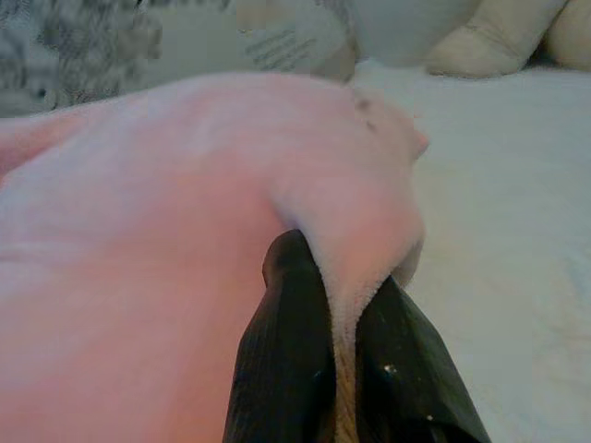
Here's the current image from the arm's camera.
- What's the distance from my viewpoint to point [14, 53]?
A: 20 centimetres
B: 36 centimetres
C: 11 centimetres
- B
- Calculate the distance from point [295, 51] to point [301, 16].
A: 10 centimetres
B: 5 centimetres
- A
- What's the as-the-crow-flies distance from point [576, 62] to point [236, 210]?
A: 58 centimetres
B: 108 centimetres
- B
- Is point [301, 16] at less than 110 centimetres from the camera?
A: Yes
B: No
- A
- how far away is point [236, 210] from the camera in this shot
A: 34 centimetres
B: 19 centimetres
C: 58 centimetres
D: 11 centimetres
- D
- How far from point [569, 221] is point [14, 53]?
A: 61 centimetres
B: 30 centimetres
- A
